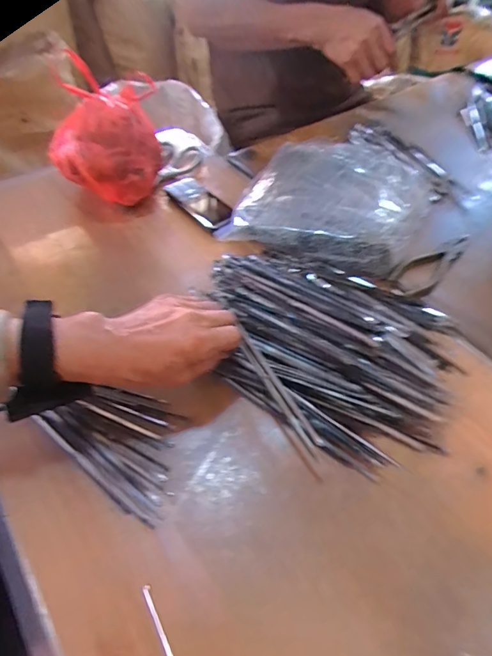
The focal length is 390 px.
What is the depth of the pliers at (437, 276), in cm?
50.2
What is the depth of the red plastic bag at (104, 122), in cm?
53.8
